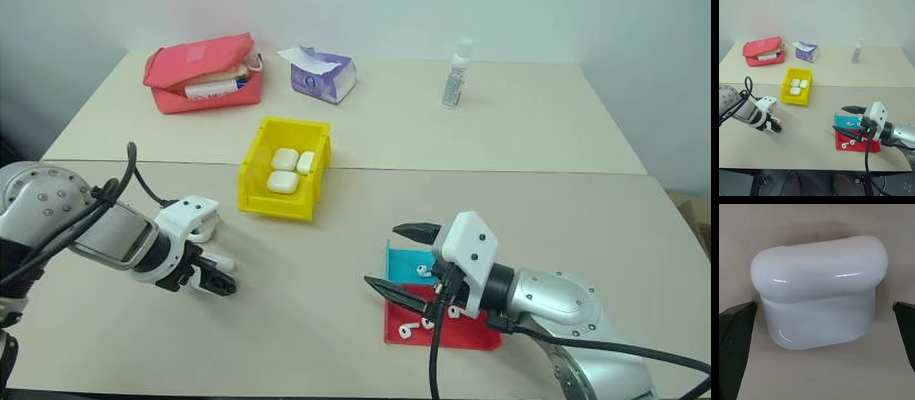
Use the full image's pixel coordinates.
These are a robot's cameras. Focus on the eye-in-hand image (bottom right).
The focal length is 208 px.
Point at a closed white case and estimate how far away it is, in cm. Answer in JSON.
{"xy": [819, 290], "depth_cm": 8.0}
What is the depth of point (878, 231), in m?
0.096
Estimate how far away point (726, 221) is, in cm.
9.1
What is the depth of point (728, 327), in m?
0.070
